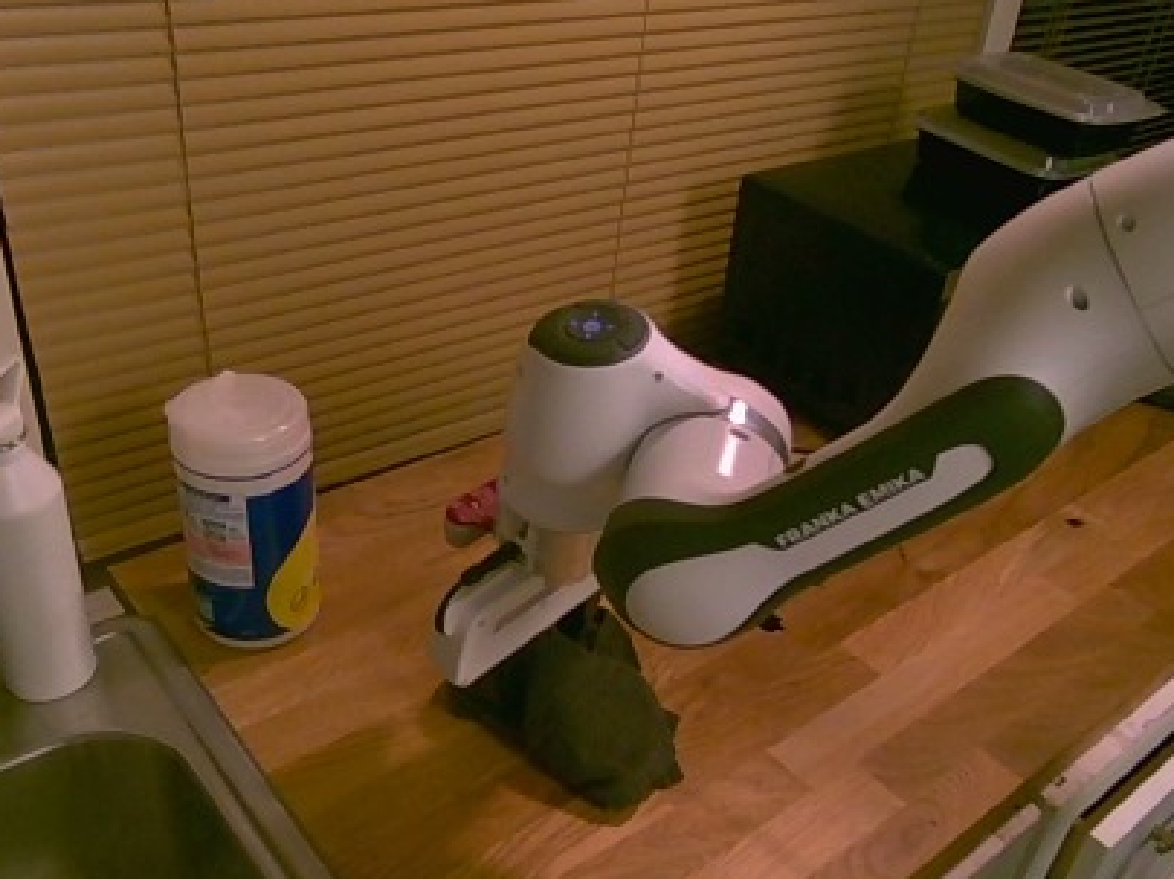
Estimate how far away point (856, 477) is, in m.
0.57
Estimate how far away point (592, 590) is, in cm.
84.5
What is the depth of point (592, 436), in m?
0.68
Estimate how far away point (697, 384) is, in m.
0.68
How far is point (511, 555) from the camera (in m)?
0.76
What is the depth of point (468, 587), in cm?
73.6
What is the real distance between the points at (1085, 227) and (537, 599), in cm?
41.6
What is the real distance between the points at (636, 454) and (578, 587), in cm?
15.3
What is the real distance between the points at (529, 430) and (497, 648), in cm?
17.4
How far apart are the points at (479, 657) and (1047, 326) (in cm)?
41.3
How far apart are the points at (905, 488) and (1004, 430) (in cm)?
5.3
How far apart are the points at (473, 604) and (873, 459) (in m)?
0.29
